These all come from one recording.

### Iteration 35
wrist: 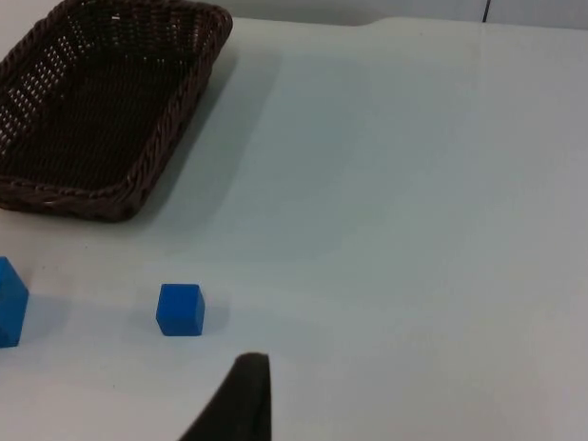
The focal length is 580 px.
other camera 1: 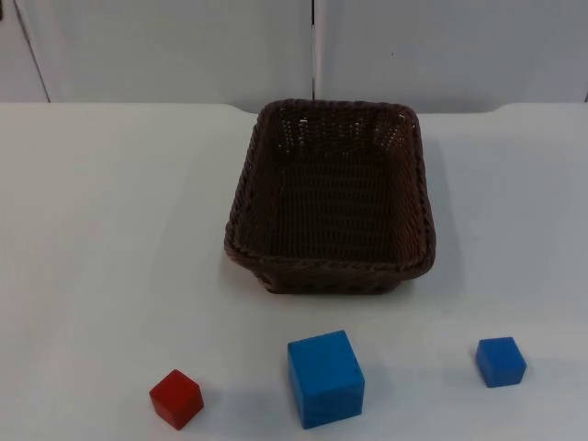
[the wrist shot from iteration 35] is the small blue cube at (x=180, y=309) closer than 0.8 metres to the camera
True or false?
True

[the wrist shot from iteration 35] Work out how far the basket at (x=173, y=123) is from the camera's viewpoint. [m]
0.514 metres


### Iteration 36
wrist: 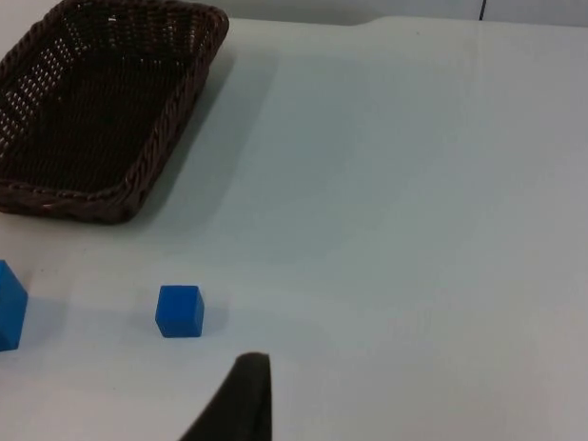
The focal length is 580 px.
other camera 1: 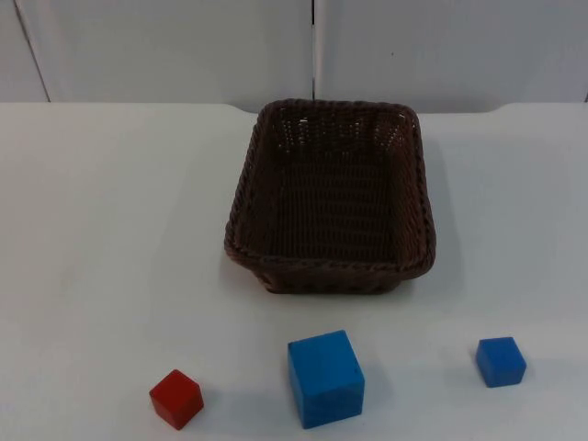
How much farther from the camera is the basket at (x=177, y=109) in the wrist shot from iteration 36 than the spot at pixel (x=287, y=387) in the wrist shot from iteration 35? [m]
0.103 metres


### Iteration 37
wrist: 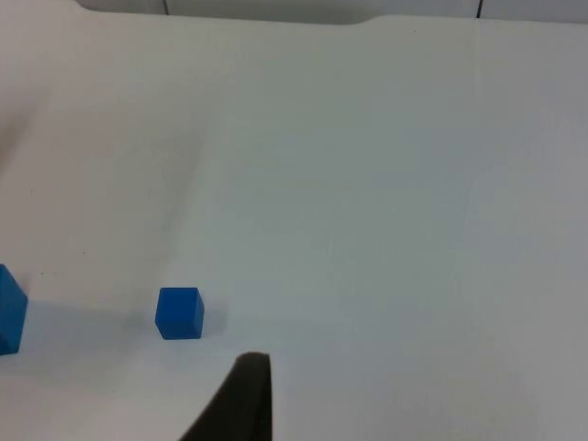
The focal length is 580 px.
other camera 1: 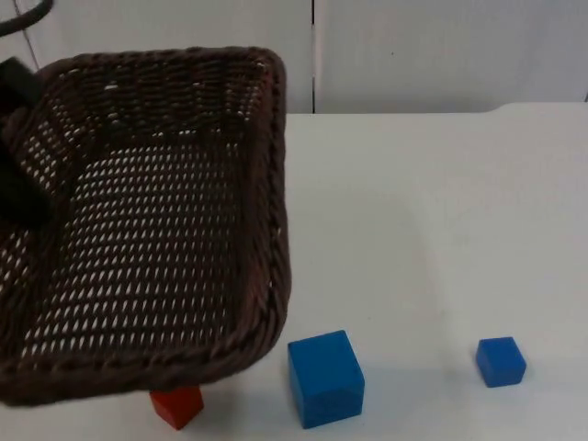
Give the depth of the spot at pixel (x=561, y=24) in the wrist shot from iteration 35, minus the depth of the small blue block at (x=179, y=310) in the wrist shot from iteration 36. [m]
0.284 metres

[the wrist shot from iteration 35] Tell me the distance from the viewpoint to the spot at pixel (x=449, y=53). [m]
0.679 metres

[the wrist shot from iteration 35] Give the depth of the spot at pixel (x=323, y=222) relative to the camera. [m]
0.520 metres

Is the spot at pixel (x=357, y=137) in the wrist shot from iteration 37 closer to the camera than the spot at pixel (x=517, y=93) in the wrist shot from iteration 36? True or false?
True

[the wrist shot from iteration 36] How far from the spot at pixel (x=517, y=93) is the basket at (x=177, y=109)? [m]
0.360 metres

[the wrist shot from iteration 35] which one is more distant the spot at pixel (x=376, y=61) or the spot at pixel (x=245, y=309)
The spot at pixel (x=376, y=61)

